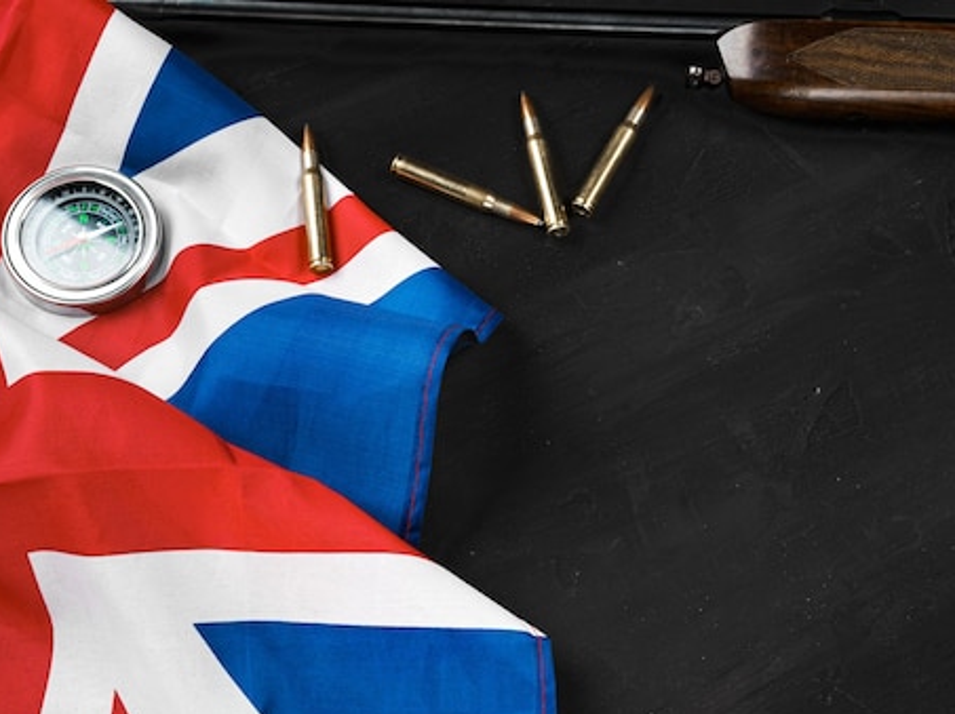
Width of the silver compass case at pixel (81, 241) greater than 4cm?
Yes
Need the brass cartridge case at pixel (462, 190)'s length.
8.1cm
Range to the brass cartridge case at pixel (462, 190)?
110.8cm
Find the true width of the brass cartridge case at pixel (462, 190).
1.0cm
